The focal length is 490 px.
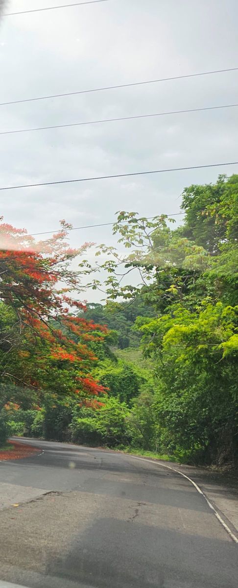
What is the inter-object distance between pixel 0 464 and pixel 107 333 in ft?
20.8

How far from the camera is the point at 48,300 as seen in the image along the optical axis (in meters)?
17.5

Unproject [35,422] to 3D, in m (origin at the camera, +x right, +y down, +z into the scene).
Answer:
(-8.95, 13.77, 52.66)

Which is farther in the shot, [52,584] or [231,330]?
[231,330]

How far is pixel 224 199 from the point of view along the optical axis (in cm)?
1327

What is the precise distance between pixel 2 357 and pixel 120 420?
80.8 feet

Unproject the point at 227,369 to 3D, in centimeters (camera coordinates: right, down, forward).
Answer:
(290, 201, 1308)

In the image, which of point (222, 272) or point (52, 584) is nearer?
point (52, 584)

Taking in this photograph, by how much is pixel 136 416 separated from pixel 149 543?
32.9m

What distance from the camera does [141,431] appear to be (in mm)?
38969

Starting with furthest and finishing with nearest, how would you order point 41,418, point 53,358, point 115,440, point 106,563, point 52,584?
point 41,418 > point 115,440 > point 53,358 > point 106,563 > point 52,584

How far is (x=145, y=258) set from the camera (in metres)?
13.8

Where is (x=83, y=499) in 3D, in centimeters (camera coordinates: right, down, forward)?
(-71, 413, 991)

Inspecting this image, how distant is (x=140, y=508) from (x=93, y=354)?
9586 mm

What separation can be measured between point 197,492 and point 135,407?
87.0ft

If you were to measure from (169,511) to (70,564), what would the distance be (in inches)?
182

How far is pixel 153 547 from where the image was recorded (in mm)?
5949

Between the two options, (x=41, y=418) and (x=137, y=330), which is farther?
(x=41, y=418)

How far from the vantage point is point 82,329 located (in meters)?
17.9

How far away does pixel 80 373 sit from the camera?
59.4 feet

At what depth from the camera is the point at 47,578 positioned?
14.2 feet

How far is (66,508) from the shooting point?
27.6ft

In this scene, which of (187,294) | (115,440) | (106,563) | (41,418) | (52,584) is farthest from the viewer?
(41,418)
